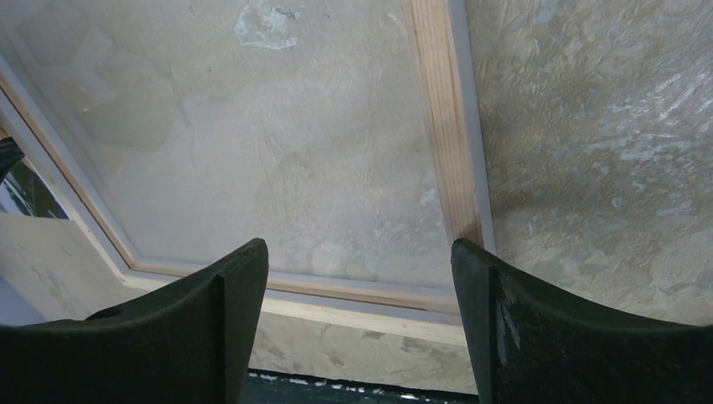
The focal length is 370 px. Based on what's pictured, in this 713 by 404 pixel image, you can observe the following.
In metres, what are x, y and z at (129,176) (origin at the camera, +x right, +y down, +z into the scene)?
(-0.172, -0.023, 0.267)

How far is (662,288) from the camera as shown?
5.74 inches

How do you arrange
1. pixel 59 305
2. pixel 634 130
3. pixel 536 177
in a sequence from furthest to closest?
1. pixel 59 305
2. pixel 536 177
3. pixel 634 130

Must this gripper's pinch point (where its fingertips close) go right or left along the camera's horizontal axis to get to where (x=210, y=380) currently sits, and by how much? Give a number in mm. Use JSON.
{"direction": "left", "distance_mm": 38}

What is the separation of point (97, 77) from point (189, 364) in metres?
0.220

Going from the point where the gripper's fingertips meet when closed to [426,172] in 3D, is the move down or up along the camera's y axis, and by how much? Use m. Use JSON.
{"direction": "up", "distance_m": 0.031}

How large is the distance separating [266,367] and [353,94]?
0.955 ft

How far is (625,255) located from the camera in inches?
5.71

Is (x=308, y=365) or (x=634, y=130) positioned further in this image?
(x=308, y=365)

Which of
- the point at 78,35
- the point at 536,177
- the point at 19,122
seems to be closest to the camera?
the point at 536,177

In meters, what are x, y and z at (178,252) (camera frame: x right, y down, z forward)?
(-0.152, 0.037, 0.299)

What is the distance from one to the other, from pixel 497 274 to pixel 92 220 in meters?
0.347

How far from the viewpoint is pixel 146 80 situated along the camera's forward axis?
0.206 m

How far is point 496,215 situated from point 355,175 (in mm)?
69

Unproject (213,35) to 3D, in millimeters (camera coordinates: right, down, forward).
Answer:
(-71, -81, 171)

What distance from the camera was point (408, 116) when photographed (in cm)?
15.3

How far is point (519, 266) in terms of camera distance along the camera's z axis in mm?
169

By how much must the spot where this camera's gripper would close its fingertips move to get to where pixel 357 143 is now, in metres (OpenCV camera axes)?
(-0.001, -0.045, 0.021)

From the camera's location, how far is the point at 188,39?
0.585ft

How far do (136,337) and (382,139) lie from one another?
0.124 metres

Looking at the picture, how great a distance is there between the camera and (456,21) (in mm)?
120

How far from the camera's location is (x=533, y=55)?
122 millimetres

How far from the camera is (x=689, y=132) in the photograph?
0.115 meters

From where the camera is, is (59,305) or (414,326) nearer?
(414,326)

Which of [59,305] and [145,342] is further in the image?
[59,305]

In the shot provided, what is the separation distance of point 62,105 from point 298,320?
0.746 ft

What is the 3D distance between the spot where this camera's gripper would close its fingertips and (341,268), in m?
0.077
